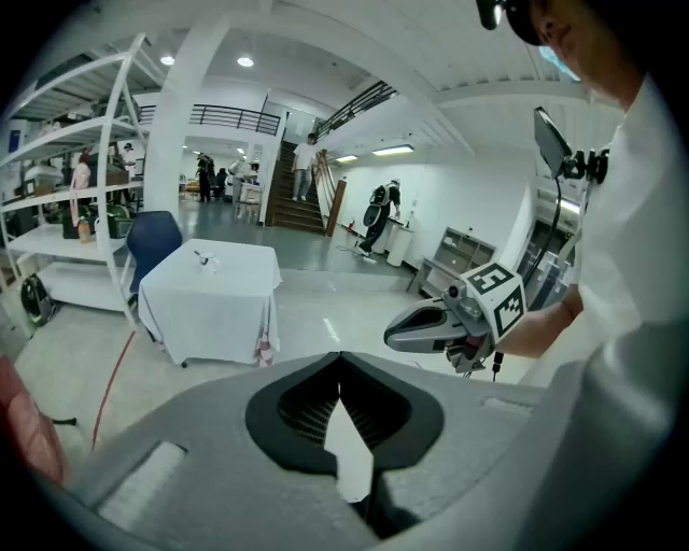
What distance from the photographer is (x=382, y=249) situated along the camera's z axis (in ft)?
11.28

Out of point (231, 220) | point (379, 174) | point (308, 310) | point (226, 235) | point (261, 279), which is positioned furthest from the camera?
point (379, 174)

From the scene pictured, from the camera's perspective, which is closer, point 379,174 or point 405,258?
point 405,258

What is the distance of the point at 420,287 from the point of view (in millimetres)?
2702

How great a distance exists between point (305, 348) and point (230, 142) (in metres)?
6.81

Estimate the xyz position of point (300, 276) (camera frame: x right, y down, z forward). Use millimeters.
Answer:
(-491, 20, 1839)

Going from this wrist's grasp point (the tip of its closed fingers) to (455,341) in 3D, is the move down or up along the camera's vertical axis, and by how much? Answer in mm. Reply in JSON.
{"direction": "down", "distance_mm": 37}

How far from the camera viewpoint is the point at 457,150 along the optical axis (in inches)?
81.65

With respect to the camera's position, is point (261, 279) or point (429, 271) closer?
point (261, 279)

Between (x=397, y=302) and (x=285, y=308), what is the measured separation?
155.6 centimetres

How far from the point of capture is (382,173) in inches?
139.19

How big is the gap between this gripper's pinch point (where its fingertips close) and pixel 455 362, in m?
0.20

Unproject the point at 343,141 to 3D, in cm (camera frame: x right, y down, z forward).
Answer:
(1.3, -342.6, 350.0)

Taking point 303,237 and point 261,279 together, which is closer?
point 261,279

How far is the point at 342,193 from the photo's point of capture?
3266mm

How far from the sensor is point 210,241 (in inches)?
37.68

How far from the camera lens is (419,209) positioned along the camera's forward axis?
9.271 ft

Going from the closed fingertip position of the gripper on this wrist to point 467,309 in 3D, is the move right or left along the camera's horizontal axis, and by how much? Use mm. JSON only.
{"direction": "right", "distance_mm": 150}

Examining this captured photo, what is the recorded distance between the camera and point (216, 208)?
3.52 meters

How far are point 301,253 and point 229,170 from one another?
3.87 m

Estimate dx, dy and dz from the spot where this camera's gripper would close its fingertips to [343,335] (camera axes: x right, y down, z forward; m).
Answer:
(-0.003, 0.539, 1.409)

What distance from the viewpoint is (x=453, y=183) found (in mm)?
2230

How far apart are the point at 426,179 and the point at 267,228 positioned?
3.20 m

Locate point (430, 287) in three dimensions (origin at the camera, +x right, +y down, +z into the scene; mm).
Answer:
(1493, 235, 2606)

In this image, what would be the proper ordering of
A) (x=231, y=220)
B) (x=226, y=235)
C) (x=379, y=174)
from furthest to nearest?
(x=379, y=174) > (x=231, y=220) > (x=226, y=235)

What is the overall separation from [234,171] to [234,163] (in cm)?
26.9

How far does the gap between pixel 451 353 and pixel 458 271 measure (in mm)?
2599
